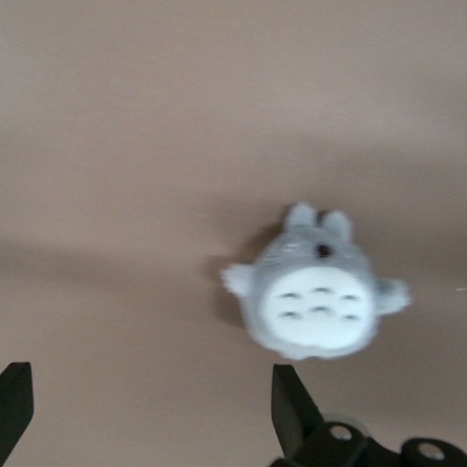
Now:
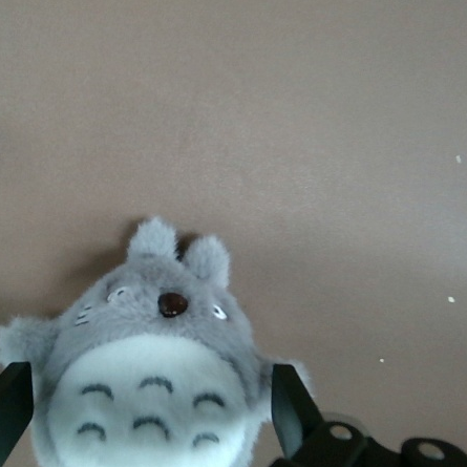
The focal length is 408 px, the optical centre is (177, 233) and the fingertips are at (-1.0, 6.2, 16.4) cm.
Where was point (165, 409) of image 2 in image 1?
[327, 303]
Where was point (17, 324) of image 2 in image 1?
[231, 267]
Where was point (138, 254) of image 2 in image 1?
[293, 225]
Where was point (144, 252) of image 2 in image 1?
[297, 223]
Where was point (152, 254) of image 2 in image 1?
[303, 224]
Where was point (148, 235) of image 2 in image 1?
[298, 214]
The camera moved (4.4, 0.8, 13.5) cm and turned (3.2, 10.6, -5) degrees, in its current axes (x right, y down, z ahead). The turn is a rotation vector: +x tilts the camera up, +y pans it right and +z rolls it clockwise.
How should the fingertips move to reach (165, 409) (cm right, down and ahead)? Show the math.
In image 1: (327, 303)
Lens distortion: small
With the camera's turn undone = (327, 303) rotated by (-3.2, -10.6, 5) degrees = (240, 332)
Parallax in y = 332 − 409 = -77 px
Pixels from centre = 332 − 233 = 99 px
Depth = (focal length × move down − pixels from centre × move ahead) / parallax = (408 × 0.8 − 99 × 13.5) / (-77) = (326.4 − 1336.5) / (-77) = -1010.1 / (-77) = 13.1 cm
Right of the camera = (x − centre x) × depth / focal length = (165 − 177) × 13.1 / 408 = -0.4 cm
Down from the camera = (y − centre y) × depth / focal length = (409 − 233) × 13.1 / 408 = 5.7 cm
From the fingertips = (right, down, depth) − fingertips = (-0.4, 5.7, 13.1) − (-1.0, 6.2, 16.4) = (0.6, -0.5, -3.3) cm
Between the fingers? maybe
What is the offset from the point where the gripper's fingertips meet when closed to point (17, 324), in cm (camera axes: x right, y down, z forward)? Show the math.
In image 1: (231, 267)
Lens distortion: small
With the camera's turn undone = (231, 267) rotated by (-3.2, -10.6, 5) degrees = (151, 291)
Parallax in x = 151 − 17 = 134 px
Pixels from centre = 151 − 177 = -26 px
Depth = (focal length × move right − pixels from centre × move ahead) / parallax = (408 × 4.4 − (-26) × 13.5) / 134 = (1795.2 − (-351)) / 134 = 2146.2 / 134 = 16.0 cm
Right of the camera = (x − centre x) × depth / focal length = (17 − 177) × 16.0 / 408 = -6.3 cm
Down from the camera = (y − centre y) × depth / focal length = (324 − 233) × 16.0 / 408 = 3.6 cm
From the fingertips = (right, down, depth) − fingertips = (-6.3, 3.6, 16.0) − (-1.0, 6.2, 16.4) = (-5.3, -2.6, -0.4) cm
Between the fingers? no
